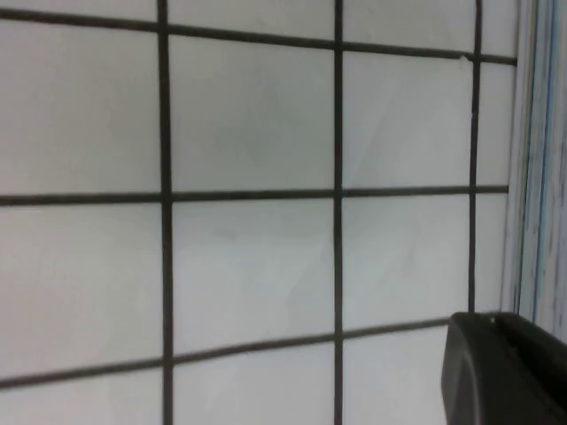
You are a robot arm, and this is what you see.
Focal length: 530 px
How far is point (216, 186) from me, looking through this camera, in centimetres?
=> About 18.0 centimetres from the camera.
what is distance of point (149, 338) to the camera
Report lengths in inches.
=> 7.3 inches.
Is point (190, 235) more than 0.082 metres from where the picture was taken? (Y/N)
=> Y.
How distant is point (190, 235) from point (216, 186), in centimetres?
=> The distance is about 2.1 centimetres.
